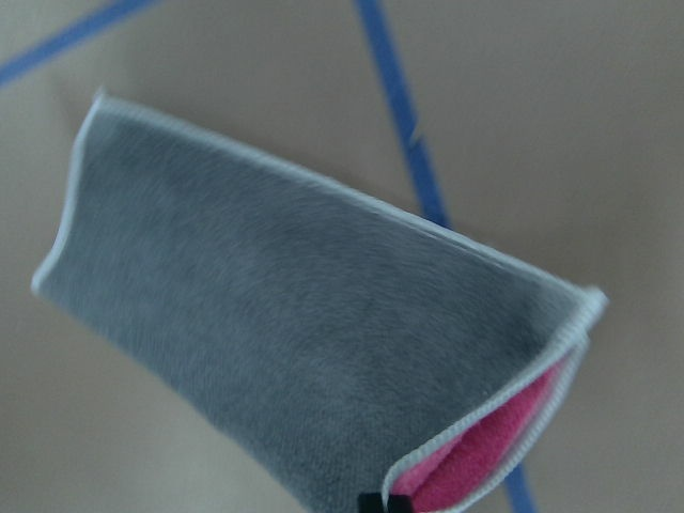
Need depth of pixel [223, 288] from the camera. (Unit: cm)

roughly 23.7 cm

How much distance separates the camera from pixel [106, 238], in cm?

roughly 26.2 cm

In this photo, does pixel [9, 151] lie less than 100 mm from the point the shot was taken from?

no

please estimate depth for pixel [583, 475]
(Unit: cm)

roughly 20.2 cm

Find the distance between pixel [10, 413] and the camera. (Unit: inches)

roughly 12.3 in

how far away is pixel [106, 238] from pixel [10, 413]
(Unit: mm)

roughly 147 mm

